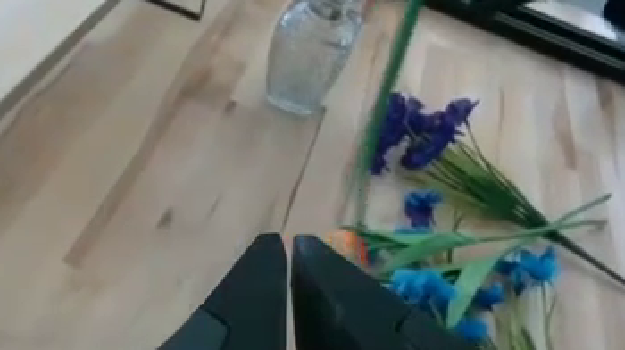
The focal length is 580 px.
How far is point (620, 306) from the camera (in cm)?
42.3
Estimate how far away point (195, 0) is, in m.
0.549
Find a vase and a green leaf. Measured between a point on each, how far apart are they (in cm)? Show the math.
Vase: pixel (322, 20), depth ≈ 45.3 cm
Green leaf: pixel (475, 272), depth ≈ 39.9 cm
Difference across the image ≈ 21.1 cm
Depth difference = 45.3 − 39.9 = 5.4 cm
Total distance = √(difference across the image² + depth difference²) = √(21.1² + 5.4²) = 21.8 cm
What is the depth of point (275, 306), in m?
0.075
